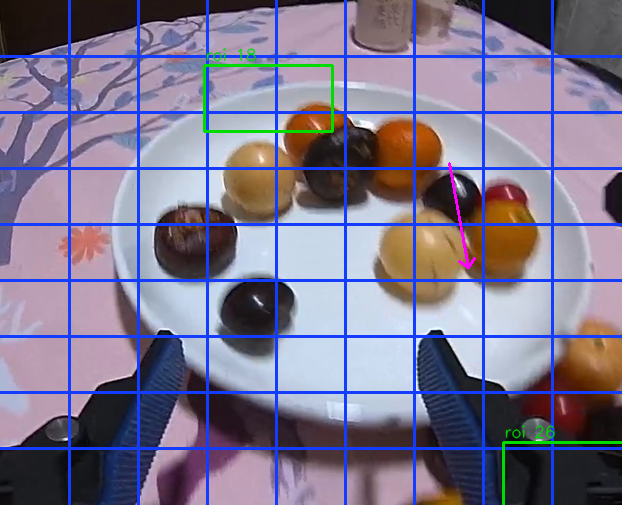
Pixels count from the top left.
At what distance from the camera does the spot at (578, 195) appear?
11.8 in
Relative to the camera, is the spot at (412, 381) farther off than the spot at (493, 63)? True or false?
False
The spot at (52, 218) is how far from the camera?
10.2 in
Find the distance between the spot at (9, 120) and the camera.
13.7 in
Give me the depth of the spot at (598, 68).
51.2 in
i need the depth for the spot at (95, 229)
10.0 in
